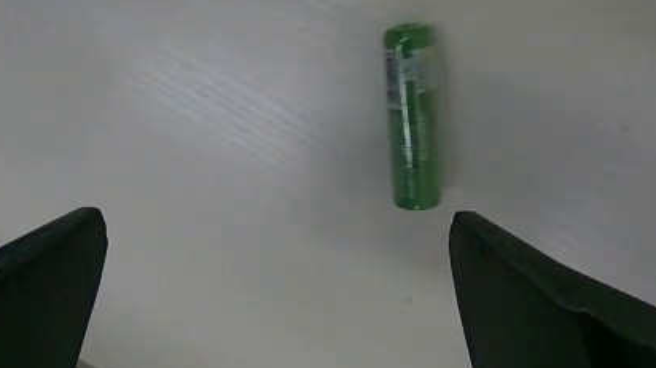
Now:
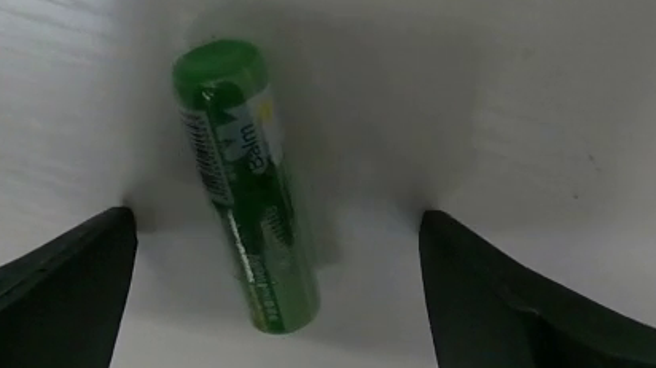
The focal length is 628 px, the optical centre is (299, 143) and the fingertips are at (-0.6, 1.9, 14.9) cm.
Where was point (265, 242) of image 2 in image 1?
[416, 137]
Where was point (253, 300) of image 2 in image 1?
[400, 179]
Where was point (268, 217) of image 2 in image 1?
[420, 122]
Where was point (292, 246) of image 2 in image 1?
[430, 146]
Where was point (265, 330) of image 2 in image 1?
[402, 206]
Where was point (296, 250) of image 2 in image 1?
[433, 151]
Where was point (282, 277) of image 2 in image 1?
[423, 165]
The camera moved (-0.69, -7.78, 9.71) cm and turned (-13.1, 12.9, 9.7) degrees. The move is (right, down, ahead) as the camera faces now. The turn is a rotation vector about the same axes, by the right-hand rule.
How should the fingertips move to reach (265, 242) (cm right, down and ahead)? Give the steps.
In image 1: (416, 137)
Lens distortion: small
With the camera's turn undone = (416, 137) rotated by (13.1, -12.9, -9.7) degrees = (260, -16)
Parallax in y = -16 - 242 = -258 px
Pixels from centre = -16 - 143 = -159 px
Depth = (focal length × move down - pixels from centre × move ahead) / parallax = (628 × (-7.78) - (-159) × 9.71) / (-258) = (-4885.84 - (-1543.89)) / (-258) = -3341.95 / (-258) = 13.0 cm
Right of the camera = (x - centre x) × depth / focal length = (265 - 299) × 13.0 / 628 = -0.7 cm
Down from the camera = (y - centre y) × depth / focal length = (242 - 143) × 13.0 / 628 = 2.0 cm
Offset = (right, down, depth) - fingertips = (-0.7, 2.0, 13.0) - (-0.6, 1.9, 14.9) = (-0.1, 0.1, -1.9) cm
Between the fingers? maybe
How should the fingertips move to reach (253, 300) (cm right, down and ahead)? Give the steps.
In image 1: (400, 179)
Lens distortion: small
With the camera's turn undone = (400, 179) rotated by (13.1, -12.9, -9.7) degrees = (251, 29)
Parallax in y = 29 - 300 = -271 px
Pixels from centre = 29 - 143 = -114 px
Depth = (focal length × move down - pixels from centre × move ahead) / parallax = (628 × (-7.78) - (-114) × 9.71) / (-271) = (-4885.84 - (-1106.94)) / (-271) = -3778.9 / (-271) = 13.9 cm
Right of the camera = (x - centre x) × depth / focal length = (253 - 299) × 13.9 / 628 = -1.0 cm
Down from the camera = (y - centre y) × depth / focal length = (300 - 143) × 13.9 / 628 = 3.5 cm
Offset = (right, down, depth) - fingertips = (-1.0, 3.5, 13.9) - (-0.6, 1.9, 14.9) = (-0.4, 1.6, -1.0) cm
Between the fingers? yes
